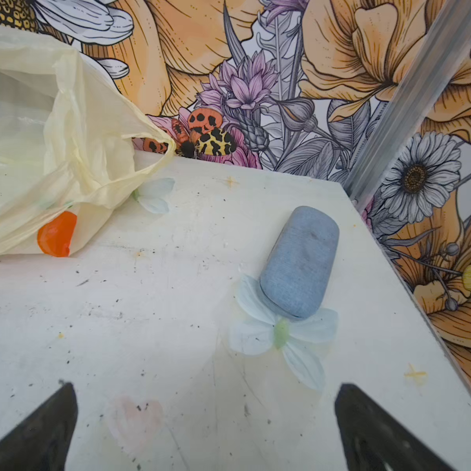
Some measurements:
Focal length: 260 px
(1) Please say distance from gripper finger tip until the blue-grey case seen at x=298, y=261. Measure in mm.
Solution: 192 mm.
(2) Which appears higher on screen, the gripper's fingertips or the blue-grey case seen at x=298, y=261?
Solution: The blue-grey case seen at x=298, y=261.
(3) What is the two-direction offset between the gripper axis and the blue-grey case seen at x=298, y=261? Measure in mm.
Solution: Right: 92 mm, then down: 40 mm.
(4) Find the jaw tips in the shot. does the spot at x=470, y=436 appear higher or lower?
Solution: Lower.
